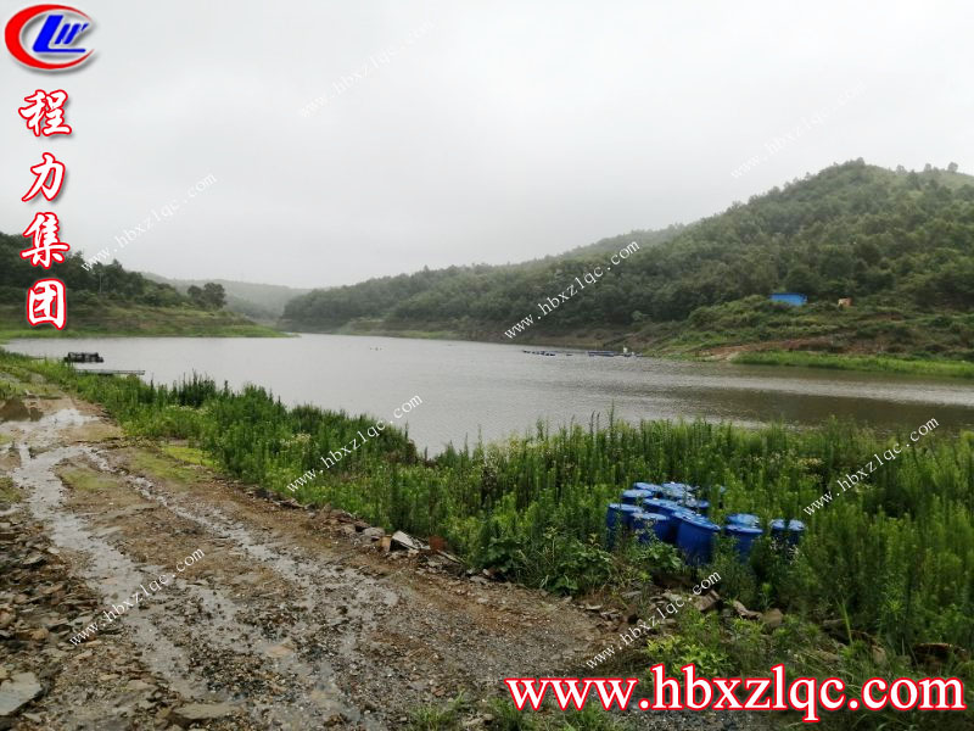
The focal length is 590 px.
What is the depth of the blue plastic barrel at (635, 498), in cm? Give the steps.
Edges: (621, 495), (652, 498)
Actual span ≈ 38.7 cm
Span in pixels = √((652 - 621)² + (498 - 495)²) = 31 px
Depth = focal length · actual span / span in pixels = 590 · 38.7 / 31 = 736.5 cm
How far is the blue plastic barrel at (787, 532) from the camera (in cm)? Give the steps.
Edges: (769, 529), (805, 529)
Actual span ≈ 37.3 cm
Span in pixels = 805 - 769 = 36 px
Depth = focal length · actual span / span in pixels = 590 · 37.3 / 36 = 611.3 cm
